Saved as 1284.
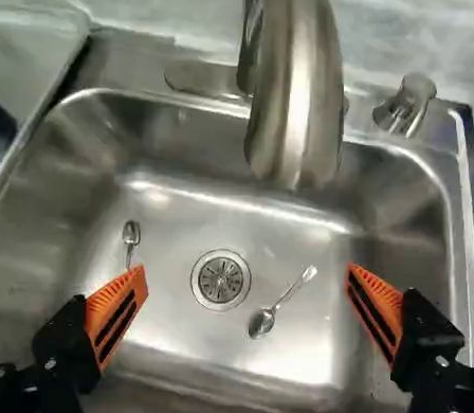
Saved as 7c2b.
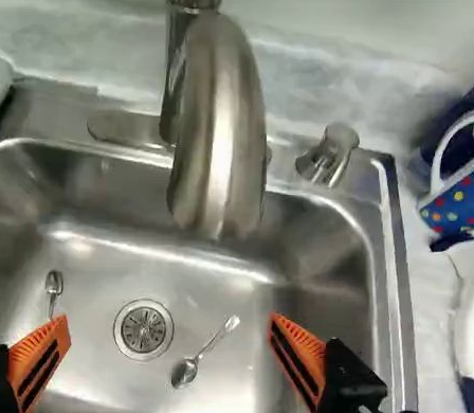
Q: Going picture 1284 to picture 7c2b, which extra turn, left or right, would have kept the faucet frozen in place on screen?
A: Left.
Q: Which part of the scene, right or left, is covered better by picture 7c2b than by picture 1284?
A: Right.
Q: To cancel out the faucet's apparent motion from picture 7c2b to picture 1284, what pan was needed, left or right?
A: Right.
